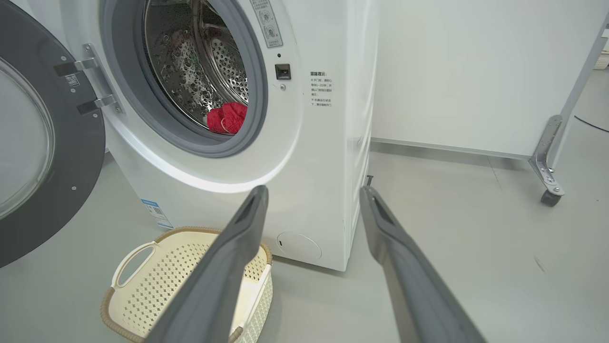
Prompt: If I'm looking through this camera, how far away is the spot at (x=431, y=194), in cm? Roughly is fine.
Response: 76cm

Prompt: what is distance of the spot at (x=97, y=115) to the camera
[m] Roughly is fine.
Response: 0.44m

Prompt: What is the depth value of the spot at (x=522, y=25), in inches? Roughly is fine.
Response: 23in

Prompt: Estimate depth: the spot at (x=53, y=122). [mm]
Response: 372mm

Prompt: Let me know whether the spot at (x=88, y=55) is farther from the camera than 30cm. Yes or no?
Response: Yes

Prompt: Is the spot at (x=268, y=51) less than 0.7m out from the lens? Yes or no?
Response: Yes

